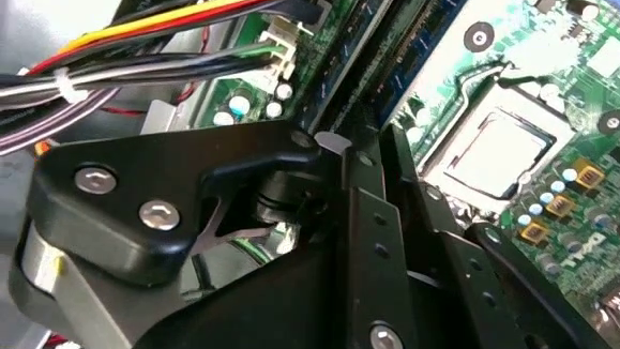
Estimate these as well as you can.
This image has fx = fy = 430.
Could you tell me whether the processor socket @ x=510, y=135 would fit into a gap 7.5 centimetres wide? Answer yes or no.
yes

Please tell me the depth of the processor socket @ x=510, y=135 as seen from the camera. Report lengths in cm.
I'd estimate 17.8 centimetres.

